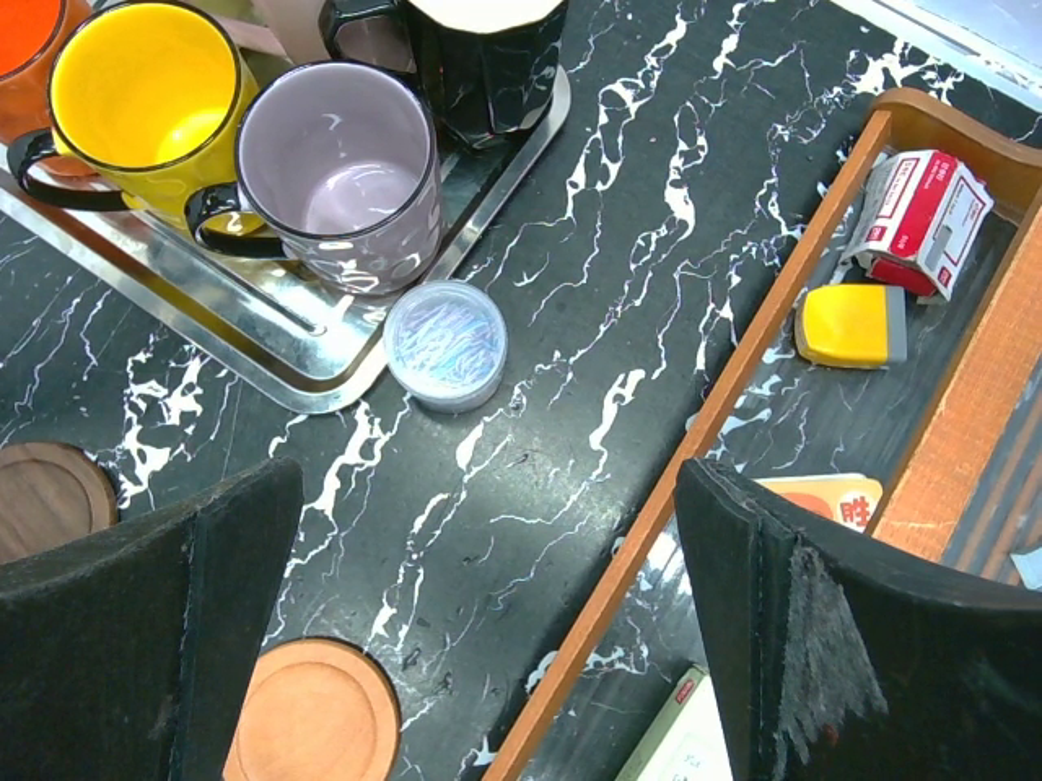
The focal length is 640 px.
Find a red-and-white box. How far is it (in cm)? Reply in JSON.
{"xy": [923, 210], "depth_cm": 33.8}
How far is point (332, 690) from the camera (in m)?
0.322
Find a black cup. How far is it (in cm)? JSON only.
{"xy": [485, 82], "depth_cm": 30.3}
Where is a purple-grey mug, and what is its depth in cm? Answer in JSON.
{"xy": [334, 145], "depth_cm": 33.8}
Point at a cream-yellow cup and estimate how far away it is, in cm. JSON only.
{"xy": [150, 90], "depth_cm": 33.3}
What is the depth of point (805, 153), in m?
0.385
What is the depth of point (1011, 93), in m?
0.396
